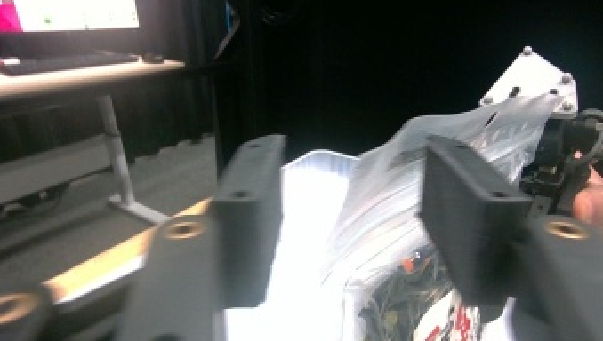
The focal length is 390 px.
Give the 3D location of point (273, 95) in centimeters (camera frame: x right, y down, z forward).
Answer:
(-9.9, -27.1, 140.3)

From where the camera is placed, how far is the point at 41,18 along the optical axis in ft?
4.746

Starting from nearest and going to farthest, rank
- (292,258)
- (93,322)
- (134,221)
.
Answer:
1. (93,322)
2. (292,258)
3. (134,221)

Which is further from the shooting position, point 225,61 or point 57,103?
point 225,61

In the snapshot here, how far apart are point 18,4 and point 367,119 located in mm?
1254

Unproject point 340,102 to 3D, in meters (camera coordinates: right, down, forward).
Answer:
(0.126, -0.218, 1.230)

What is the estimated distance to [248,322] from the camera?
406 millimetres

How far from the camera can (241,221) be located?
3.32 inches

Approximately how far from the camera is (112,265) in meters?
0.509

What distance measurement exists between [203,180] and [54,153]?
0.741m

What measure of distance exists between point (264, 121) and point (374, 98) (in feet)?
1.529

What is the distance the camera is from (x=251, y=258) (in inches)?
3.45

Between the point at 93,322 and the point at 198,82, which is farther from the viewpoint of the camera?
the point at 198,82

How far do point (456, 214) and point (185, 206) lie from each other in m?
1.924

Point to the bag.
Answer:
(415, 318)

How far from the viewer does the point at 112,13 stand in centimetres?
158.6

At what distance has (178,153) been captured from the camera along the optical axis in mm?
2588

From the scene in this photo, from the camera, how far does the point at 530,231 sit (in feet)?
0.243
